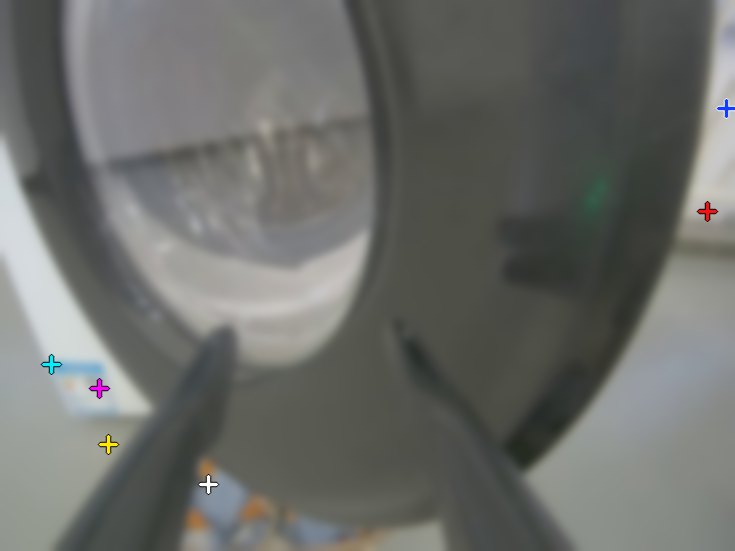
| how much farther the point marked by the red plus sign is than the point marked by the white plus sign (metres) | 1.20 |
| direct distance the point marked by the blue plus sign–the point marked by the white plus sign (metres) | 1.83 |
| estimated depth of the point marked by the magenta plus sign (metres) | 0.49 |
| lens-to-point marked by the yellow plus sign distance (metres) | 0.51 |
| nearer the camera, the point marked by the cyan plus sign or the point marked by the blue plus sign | point marked by the cyan plus sign |
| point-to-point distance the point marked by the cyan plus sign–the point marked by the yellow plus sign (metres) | 0.14 |
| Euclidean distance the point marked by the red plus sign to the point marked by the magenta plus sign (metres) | 2.10 |
